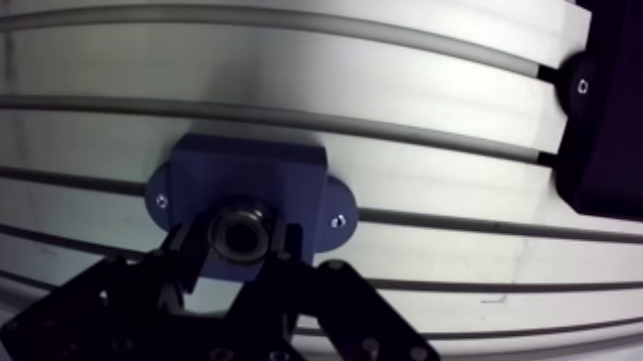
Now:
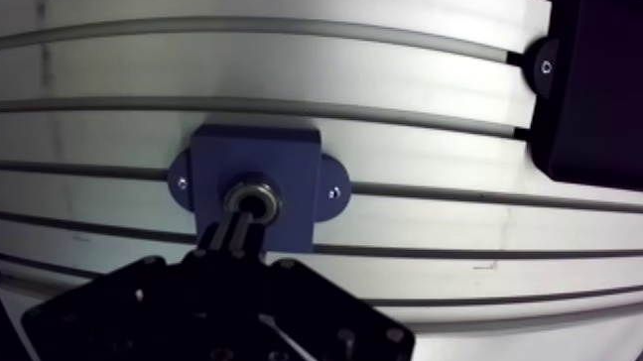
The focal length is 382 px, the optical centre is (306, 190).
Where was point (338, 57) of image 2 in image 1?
[348, 61]
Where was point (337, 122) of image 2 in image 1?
[345, 138]
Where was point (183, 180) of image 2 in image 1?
[162, 198]
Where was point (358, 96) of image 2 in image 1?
[370, 109]
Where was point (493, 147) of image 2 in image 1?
[516, 173]
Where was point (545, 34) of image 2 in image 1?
[583, 48]
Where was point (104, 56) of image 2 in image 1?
[75, 48]
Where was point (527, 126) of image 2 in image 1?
[554, 151]
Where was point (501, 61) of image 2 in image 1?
[532, 76]
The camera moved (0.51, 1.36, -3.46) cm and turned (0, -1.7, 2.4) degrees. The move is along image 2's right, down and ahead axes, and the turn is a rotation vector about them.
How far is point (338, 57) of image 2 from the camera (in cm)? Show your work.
In image 1: (348, 61)
Lens distortion: too large to triangulate
Depth by eye ~ 21.2 cm
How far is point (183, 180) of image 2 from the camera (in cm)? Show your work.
In image 1: (162, 198)
Lens distortion: too large to triangulate
Depth by eye ~ 23.8 cm
